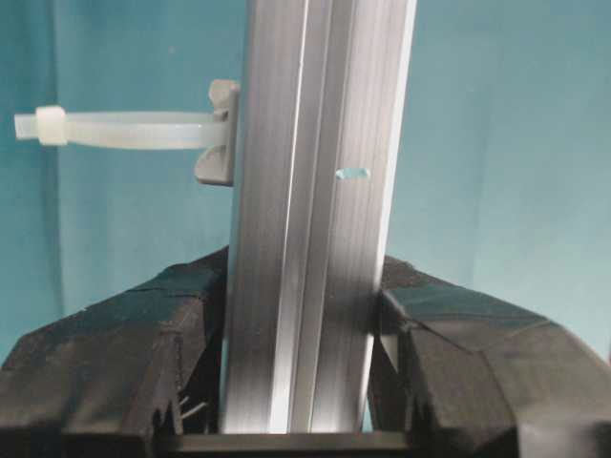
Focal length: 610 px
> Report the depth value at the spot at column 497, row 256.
about 17.2 inches
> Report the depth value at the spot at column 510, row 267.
about 17.3 inches
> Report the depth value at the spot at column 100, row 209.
about 15.4 inches
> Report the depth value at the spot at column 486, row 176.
about 16.7 inches
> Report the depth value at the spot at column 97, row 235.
about 15.6 inches
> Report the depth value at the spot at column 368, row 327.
about 4.6 inches
